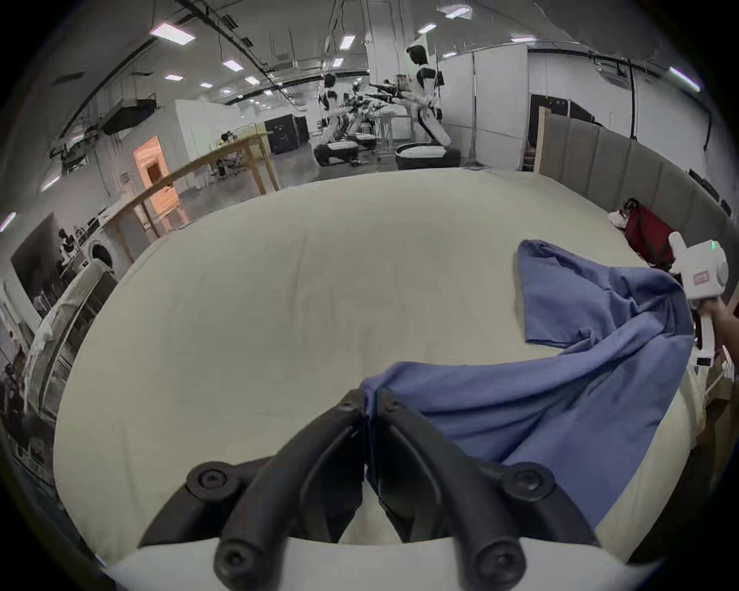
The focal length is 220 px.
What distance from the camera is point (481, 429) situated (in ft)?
0.45

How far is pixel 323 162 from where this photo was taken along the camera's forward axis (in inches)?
117.27

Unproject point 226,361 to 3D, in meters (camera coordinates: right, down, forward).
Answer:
(-0.177, 0.080, 0.225)

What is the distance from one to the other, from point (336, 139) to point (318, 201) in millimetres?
3523

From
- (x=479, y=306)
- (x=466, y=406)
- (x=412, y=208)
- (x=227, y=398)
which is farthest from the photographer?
(x=412, y=208)

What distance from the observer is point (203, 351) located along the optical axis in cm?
23.7

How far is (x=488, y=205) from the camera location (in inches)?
18.80

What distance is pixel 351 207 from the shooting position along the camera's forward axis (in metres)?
0.51

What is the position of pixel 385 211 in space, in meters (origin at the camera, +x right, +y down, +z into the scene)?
(0.035, -0.195, 0.474)

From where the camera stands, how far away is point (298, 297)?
294 mm

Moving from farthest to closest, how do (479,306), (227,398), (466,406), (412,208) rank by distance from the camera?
1. (412,208)
2. (479,306)
3. (227,398)
4. (466,406)

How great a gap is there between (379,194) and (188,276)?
530 mm

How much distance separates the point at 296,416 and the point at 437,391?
129 mm

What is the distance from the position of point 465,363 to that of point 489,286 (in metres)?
0.13

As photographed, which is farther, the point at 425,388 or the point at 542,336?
the point at 542,336

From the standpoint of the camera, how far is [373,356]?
0.719 feet

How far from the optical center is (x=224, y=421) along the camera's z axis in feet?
0.56

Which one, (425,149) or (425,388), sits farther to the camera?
(425,149)

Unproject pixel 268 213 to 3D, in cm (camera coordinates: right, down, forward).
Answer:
(-29.7, -24.3, 56.8)

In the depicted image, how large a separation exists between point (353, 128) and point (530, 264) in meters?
4.87

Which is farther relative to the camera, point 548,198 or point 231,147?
point 231,147

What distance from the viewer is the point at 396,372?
18.5 centimetres

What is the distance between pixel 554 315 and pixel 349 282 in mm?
283
